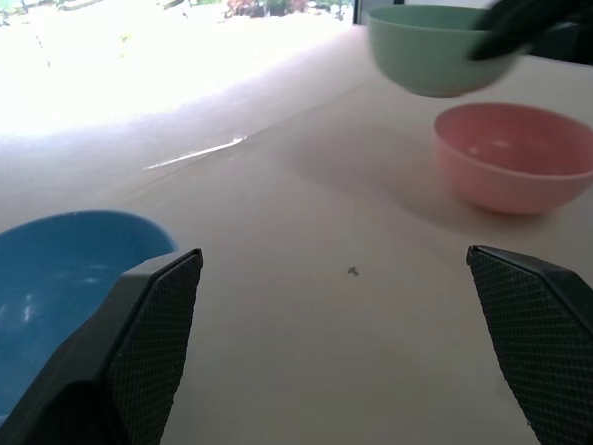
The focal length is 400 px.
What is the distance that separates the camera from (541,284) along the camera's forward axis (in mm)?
73

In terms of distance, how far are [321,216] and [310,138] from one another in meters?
0.14

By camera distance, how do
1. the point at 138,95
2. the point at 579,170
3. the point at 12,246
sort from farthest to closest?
the point at 138,95
the point at 579,170
the point at 12,246

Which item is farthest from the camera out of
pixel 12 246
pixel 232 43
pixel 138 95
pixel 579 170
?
pixel 232 43

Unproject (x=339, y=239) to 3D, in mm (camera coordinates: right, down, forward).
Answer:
(31, 12, 286)

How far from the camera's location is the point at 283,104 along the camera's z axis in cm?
50.4

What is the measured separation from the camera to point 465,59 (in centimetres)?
26.4

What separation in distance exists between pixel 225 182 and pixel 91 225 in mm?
143

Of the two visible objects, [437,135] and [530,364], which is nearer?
[530,364]

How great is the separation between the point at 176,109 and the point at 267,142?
16.1 cm

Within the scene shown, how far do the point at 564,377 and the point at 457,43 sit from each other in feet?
0.81

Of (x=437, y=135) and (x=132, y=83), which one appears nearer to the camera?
(x=437, y=135)

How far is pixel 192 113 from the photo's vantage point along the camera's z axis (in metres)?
0.49

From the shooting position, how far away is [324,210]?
1.036 feet

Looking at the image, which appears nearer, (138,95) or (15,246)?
(15,246)

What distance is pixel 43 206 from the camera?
13.44 inches

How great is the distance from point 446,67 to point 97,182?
0.32 m

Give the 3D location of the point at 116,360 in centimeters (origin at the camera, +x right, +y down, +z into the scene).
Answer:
(-2.7, 2.1, 5.9)

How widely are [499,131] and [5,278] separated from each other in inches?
15.06

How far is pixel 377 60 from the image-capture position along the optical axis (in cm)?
30.7

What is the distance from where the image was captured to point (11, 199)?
0.35 meters

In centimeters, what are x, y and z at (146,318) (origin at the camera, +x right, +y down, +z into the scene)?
(-2.6, 1.7, 6.8)

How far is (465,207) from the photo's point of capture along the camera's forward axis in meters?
0.31
